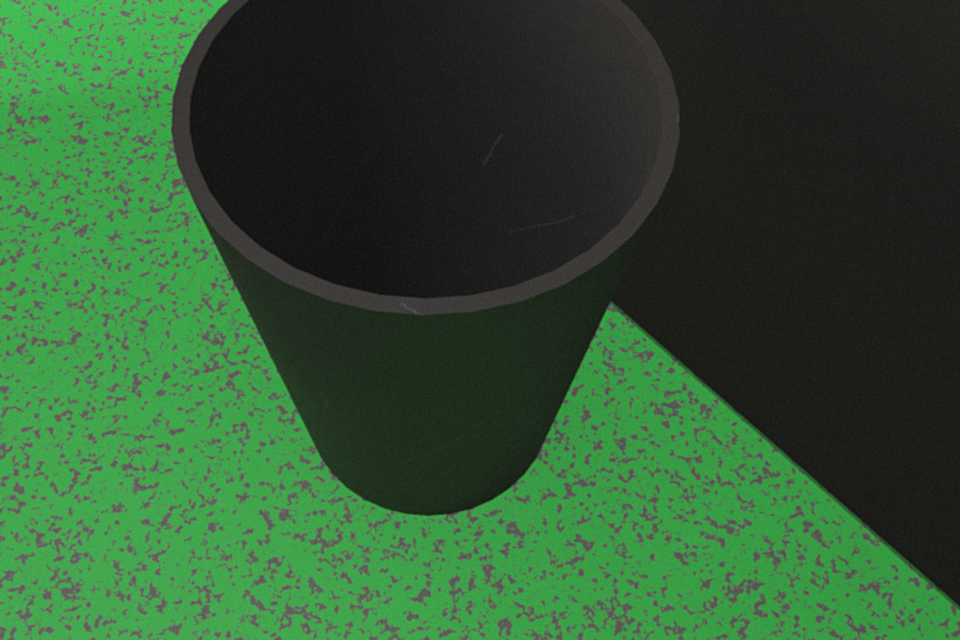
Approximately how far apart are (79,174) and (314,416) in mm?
131

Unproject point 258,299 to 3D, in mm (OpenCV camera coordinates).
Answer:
(-38, -3, 202)

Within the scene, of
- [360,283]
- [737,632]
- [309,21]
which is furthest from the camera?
[360,283]

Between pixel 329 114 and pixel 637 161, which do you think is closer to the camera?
pixel 637 161

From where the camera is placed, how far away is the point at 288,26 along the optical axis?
227 millimetres

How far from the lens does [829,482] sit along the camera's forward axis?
1.611 ft

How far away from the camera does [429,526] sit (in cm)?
28.1

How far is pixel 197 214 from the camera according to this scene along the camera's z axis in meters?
0.327

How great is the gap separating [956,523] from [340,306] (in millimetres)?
334

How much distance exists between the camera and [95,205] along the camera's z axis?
327 mm

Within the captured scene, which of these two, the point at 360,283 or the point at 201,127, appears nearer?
the point at 201,127

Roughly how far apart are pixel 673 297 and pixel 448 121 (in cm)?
25.6

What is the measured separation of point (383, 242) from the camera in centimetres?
28.8

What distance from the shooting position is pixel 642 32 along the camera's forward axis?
21.5 centimetres

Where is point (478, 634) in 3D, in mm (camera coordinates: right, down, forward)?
(0, 71, 268)

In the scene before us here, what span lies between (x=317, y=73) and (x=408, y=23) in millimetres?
21

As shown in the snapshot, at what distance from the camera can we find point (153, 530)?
27.8cm
